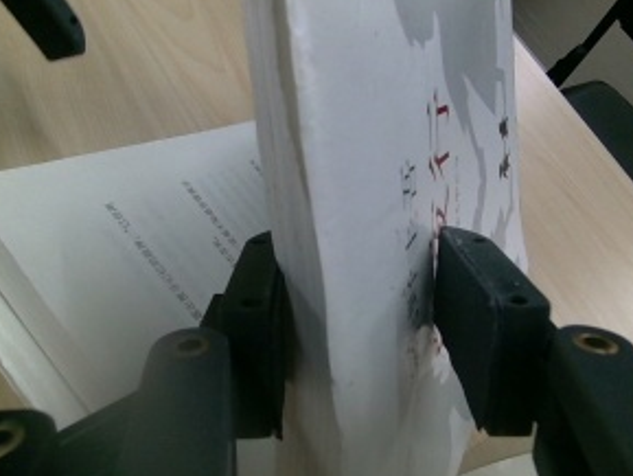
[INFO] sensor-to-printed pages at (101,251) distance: 11.9 cm
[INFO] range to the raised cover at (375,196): 7.9 cm
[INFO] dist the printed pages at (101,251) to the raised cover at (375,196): 7.5 cm
